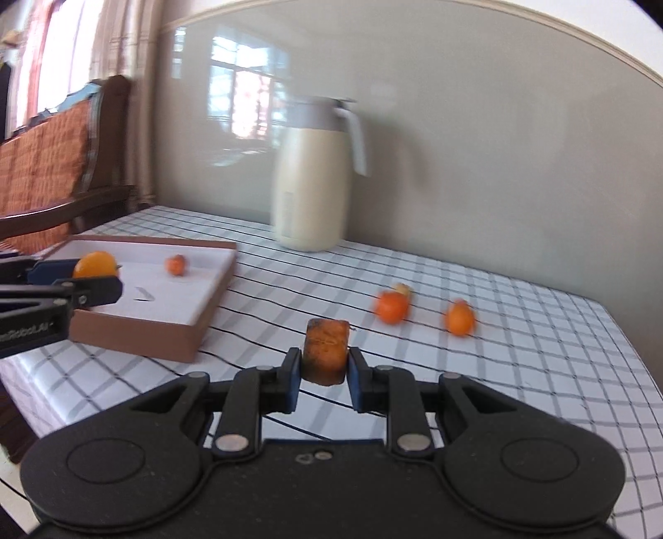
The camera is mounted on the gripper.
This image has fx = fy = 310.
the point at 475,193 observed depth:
521 millimetres
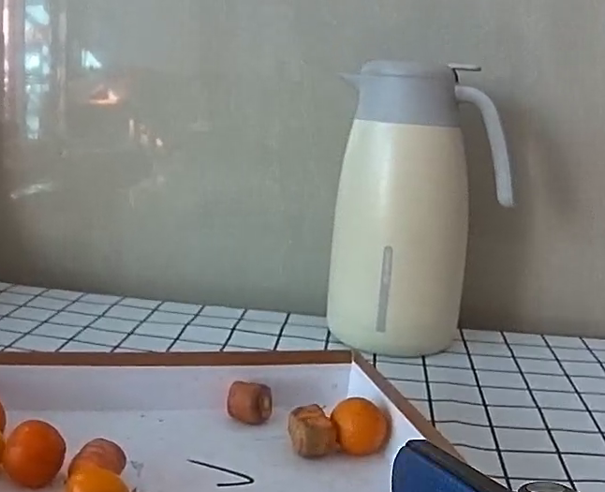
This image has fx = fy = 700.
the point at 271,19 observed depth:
751 millimetres
